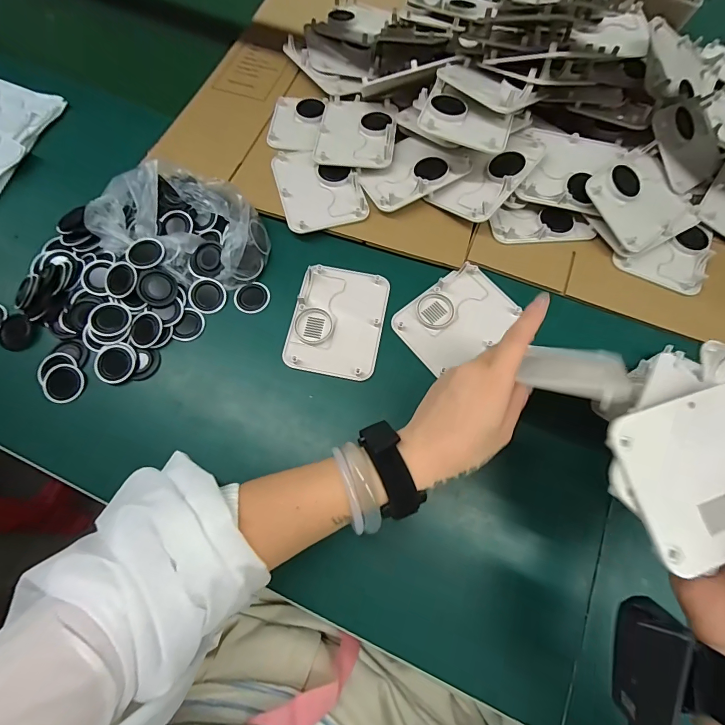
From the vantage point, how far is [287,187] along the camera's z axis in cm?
45.3

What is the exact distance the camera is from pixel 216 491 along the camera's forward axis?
0.251 meters

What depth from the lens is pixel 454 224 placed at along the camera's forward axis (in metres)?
0.451

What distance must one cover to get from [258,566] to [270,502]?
0.039 m

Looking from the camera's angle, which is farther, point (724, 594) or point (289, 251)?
point (289, 251)

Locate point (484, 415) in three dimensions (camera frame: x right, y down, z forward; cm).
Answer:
(8.6, 3.8, 26.8)

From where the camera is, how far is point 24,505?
0.846 metres

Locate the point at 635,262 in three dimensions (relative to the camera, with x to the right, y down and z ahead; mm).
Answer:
(312, -114, 432)

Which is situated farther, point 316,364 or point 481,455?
point 316,364

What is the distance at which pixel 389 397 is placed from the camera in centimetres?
38.6

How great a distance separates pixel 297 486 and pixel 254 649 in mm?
247

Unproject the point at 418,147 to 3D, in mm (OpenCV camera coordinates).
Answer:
(69, -268, 469)

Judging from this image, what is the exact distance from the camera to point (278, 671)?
0.378 m

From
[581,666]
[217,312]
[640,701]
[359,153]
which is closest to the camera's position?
[640,701]

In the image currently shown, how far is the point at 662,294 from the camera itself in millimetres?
424

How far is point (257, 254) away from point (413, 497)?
306 millimetres

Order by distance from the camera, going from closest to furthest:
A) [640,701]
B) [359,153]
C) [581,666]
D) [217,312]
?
[640,701]
[581,666]
[217,312]
[359,153]

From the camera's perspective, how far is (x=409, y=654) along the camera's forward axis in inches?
12.69

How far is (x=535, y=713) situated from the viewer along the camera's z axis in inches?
12.12

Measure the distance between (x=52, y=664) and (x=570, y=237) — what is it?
56.2 cm

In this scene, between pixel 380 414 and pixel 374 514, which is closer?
pixel 374 514

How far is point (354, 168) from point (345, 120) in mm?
79

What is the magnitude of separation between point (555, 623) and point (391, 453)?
0.230 m
